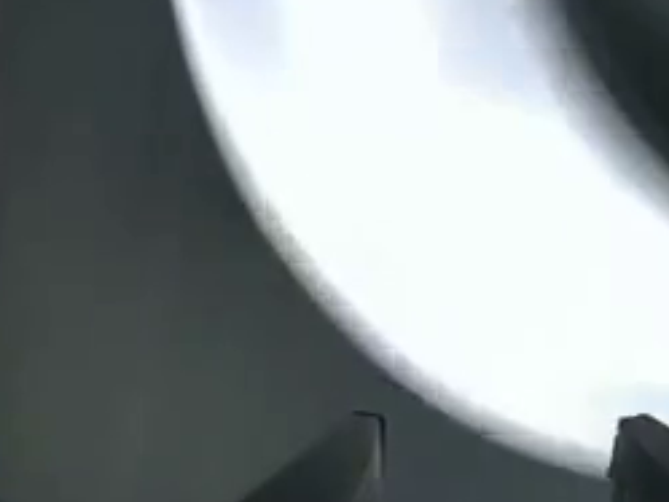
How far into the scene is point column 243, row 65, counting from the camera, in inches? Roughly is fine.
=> approximately 7 inches
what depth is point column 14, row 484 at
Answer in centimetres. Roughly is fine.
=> approximately 25 centimetres
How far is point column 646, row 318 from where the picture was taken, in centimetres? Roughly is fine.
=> approximately 21 centimetres
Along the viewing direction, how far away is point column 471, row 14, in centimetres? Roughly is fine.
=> approximately 19 centimetres
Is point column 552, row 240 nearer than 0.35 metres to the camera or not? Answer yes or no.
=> yes
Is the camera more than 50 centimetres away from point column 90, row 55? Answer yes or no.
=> no
